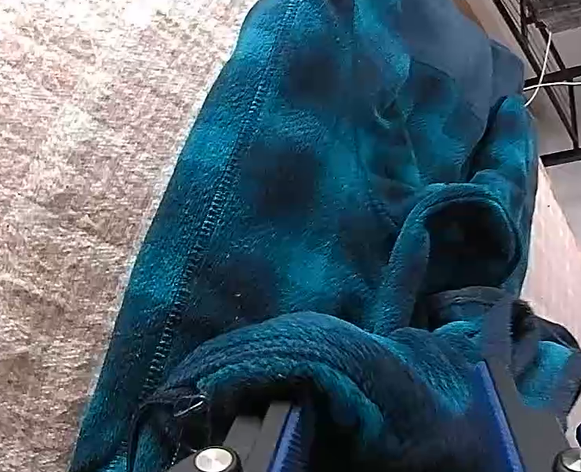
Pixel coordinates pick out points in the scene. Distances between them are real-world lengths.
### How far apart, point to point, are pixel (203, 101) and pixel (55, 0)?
84 mm

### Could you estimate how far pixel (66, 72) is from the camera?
169 mm

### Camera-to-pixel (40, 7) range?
161 mm

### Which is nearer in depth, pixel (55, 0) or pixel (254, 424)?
pixel (254, 424)

